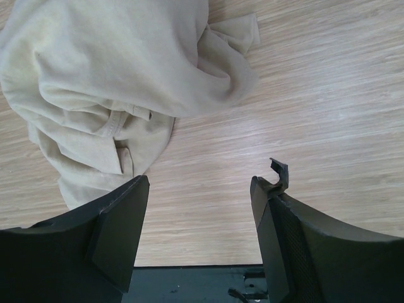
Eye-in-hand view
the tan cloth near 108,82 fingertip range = 12.1 centimeters
